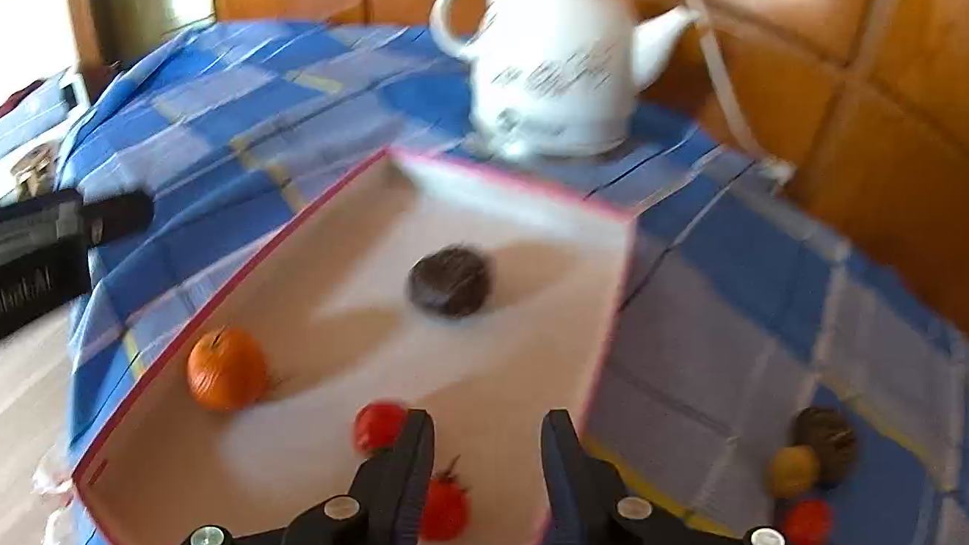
Estimate the distance that separates the white electric kettle located at [556, 62] and the orange mandarin located at [225, 368].
Just about 305 millimeters.
Depth-wise, which is further back, the orange mandarin located at [225, 368] or the dark round fruit located at [449, 282]?
The dark round fruit, I'd say.
Identify whichever of the white electric kettle located at [556, 62] and the pink-rimmed white tray located at [611, 304] lies farther from the camera.
The white electric kettle is more distant.
Not the length, the width: how wide is the dark round fruit located at [449, 282]?
I'd say 45 millimeters.
need distance the pink-rimmed white tray located at [611, 304] to the dark round fruit located at [449, 282]
Best guess: 84 millimeters.
